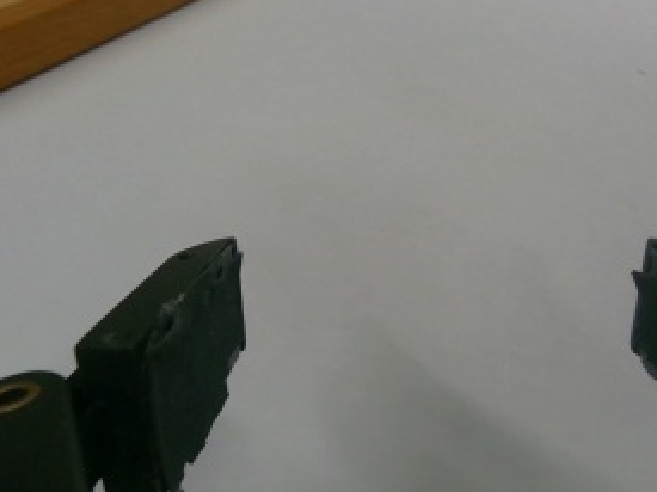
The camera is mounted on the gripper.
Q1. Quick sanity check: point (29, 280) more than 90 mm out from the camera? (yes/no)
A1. yes

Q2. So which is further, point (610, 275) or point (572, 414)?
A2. point (610, 275)

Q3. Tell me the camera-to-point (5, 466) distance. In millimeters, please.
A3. 55 mm

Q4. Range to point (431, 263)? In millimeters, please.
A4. 156 mm

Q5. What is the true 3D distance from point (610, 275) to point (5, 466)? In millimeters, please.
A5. 158 mm

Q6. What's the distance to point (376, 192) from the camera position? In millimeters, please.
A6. 173 mm

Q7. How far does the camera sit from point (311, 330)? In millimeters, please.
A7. 143 mm

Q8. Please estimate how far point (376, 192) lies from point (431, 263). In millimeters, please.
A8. 32 mm

